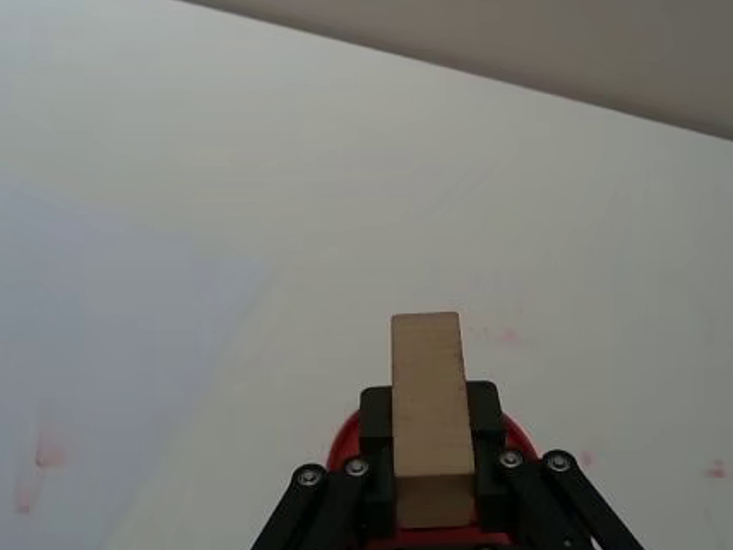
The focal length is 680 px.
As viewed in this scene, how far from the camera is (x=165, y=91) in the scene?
1.155ft

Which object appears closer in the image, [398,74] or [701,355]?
[701,355]

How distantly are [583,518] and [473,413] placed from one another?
0.117ft

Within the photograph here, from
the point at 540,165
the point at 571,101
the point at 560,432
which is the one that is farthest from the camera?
the point at 571,101

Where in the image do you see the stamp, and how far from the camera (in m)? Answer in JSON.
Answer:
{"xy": [430, 405], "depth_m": 0.163}

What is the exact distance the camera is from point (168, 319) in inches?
10.10

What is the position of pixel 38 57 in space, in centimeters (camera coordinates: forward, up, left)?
(36.1, 11.6, 17.4)

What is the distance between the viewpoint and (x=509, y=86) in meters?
0.378

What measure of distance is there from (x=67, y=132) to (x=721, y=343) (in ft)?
1.011

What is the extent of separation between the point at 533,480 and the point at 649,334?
5.91 inches

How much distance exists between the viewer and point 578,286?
287 mm

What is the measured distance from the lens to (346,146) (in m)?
0.336

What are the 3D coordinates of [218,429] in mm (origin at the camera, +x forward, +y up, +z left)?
(227, -50, 48)

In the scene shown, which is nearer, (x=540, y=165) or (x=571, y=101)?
(x=540, y=165)

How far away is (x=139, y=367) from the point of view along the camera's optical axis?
0.241m

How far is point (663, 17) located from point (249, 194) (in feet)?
0.755

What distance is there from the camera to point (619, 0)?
0.335 metres

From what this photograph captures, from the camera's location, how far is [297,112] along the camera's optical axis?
0.351 meters
